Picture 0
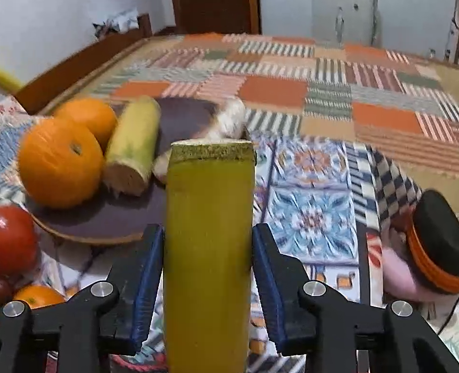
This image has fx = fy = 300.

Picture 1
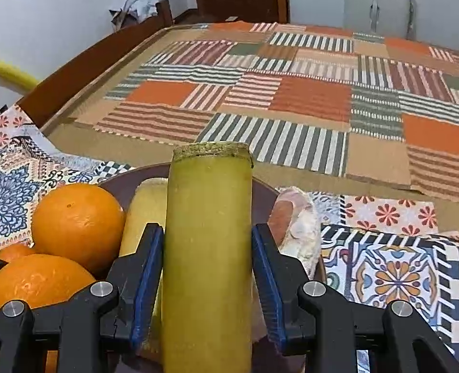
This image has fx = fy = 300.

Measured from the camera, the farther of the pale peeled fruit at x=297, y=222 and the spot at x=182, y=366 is the pale peeled fruit at x=297, y=222.
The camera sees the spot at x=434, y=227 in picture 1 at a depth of 385mm.
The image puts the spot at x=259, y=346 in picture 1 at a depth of 137mm.
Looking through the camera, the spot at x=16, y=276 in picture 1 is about 105mm away.
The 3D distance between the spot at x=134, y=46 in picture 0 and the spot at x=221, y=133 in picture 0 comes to 1199mm.
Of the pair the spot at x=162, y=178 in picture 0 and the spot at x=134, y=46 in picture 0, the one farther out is the spot at x=134, y=46 in picture 0.
